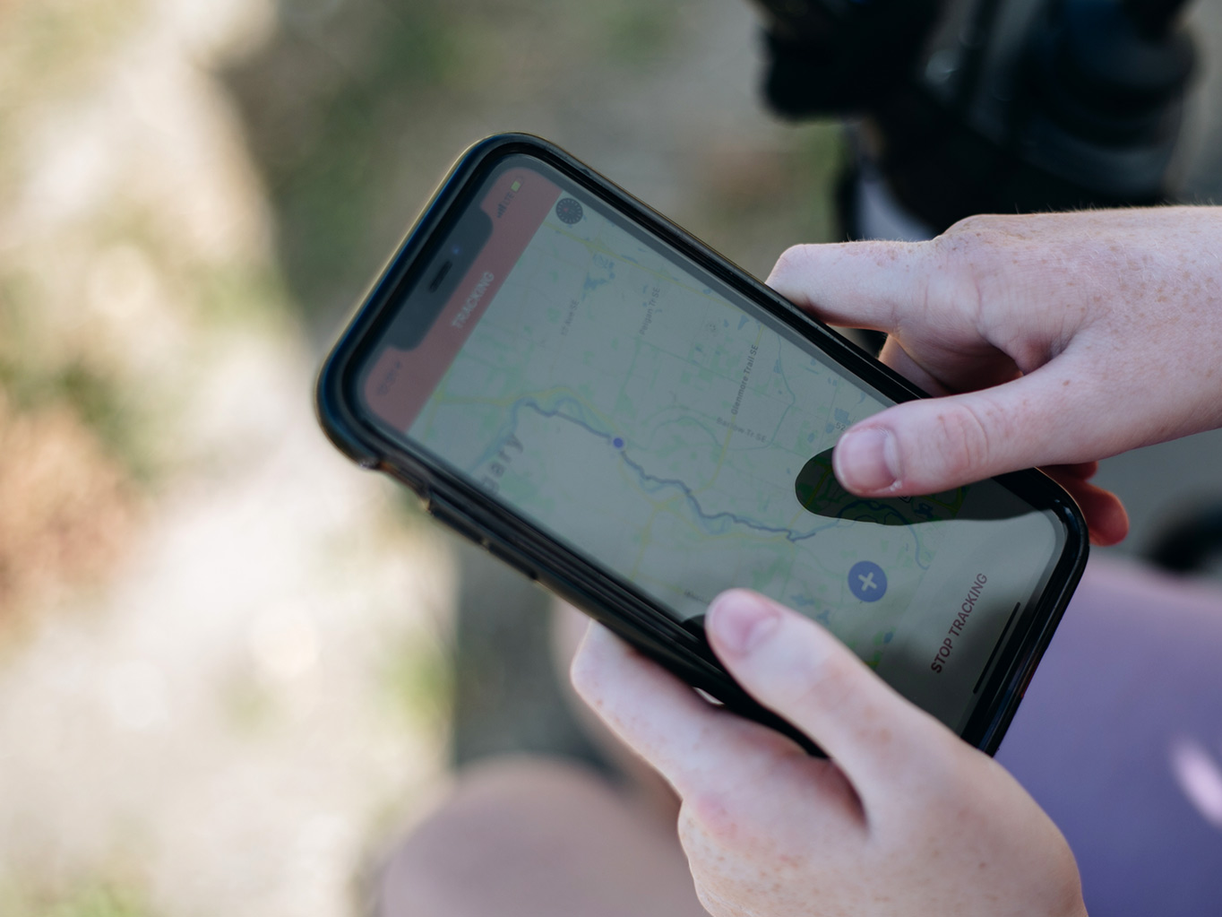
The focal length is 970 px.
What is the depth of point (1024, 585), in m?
0.203
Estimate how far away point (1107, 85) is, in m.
0.235
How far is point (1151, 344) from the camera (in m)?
0.185
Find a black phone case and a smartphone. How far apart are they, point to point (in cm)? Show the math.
Black phone case: at (580, 569), depth ≈ 18.9 cm
Smartphone: at (681, 445), depth ≈ 20.0 cm
Offset in the image plane ≈ 3.1 cm
Depth offset = 20.0 - 18.9 = 1.1 cm
Total distance = √(offset in the image plane² + depth offset²) = √(3.1² + 1.1²) = 3.3 cm
